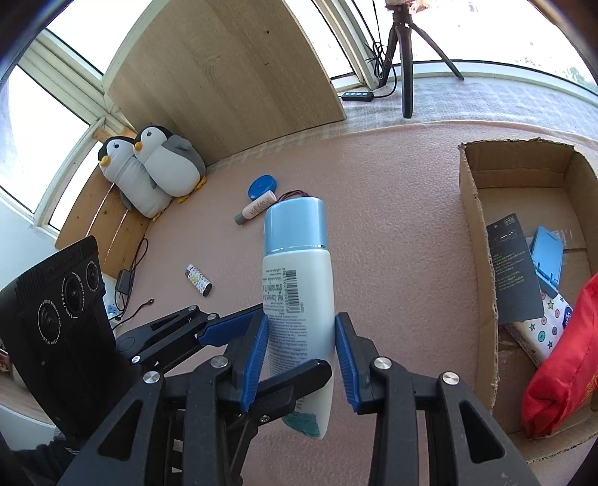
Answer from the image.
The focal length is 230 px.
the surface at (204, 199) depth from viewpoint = 47 cm.
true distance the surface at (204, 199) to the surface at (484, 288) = 51 cm.
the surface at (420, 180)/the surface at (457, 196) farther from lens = The surface at (420, 180).
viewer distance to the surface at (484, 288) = 13 cm.
